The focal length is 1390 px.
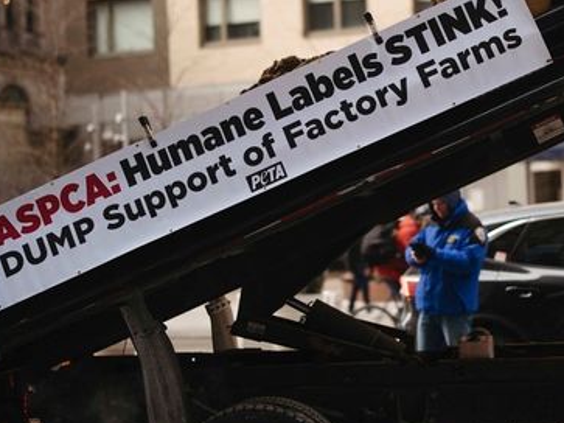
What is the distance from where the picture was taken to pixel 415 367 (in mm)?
6612

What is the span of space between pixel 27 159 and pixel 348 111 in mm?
30240

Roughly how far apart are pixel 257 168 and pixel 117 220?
2.22 feet

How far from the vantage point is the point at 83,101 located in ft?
143

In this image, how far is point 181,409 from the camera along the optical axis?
657cm

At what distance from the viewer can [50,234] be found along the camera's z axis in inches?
249

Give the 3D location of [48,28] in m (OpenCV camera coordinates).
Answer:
(-7.31, -5.74, 44.05)

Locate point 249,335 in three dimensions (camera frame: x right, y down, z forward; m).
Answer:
(-0.17, 0.63, 7.14)

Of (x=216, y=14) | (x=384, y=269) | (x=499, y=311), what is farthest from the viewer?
(x=216, y=14)

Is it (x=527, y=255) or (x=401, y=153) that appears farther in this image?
(x=527, y=255)

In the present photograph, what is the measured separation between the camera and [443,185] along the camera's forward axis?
6.46 metres

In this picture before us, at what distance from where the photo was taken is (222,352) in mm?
7381

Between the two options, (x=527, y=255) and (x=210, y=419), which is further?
(x=527, y=255)

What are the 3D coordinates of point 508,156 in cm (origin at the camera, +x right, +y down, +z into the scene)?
(107, -26, 653)

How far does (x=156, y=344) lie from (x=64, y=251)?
612 millimetres

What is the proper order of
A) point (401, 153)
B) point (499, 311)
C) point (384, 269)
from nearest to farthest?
point (401, 153) → point (499, 311) → point (384, 269)

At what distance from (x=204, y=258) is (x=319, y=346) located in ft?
3.58

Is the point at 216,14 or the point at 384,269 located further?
the point at 216,14

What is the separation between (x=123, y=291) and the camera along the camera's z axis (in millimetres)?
6359

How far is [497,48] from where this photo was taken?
19.9 ft

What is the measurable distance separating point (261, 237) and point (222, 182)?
30 cm

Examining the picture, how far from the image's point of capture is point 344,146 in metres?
6.14

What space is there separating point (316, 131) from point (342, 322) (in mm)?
1468
